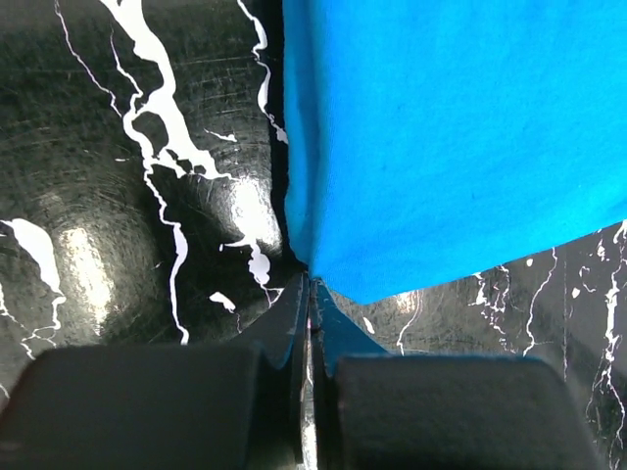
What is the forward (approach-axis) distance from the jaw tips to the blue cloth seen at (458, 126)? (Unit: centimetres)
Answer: It's 6.0 cm.
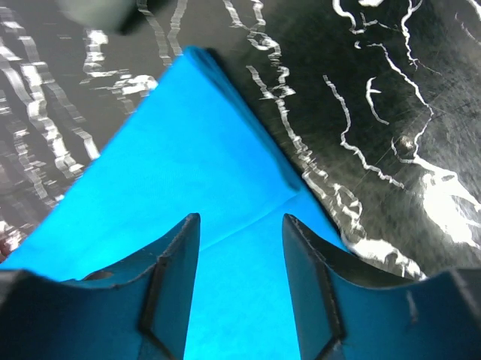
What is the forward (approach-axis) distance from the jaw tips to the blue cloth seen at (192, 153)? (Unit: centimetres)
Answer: It's 8.5 cm.
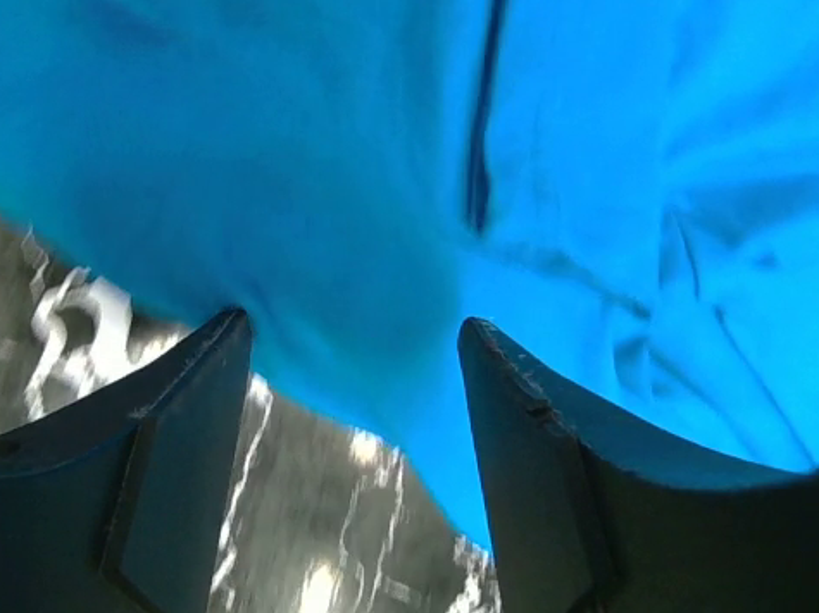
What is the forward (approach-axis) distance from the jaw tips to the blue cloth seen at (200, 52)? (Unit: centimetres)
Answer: It's 3.0 cm.
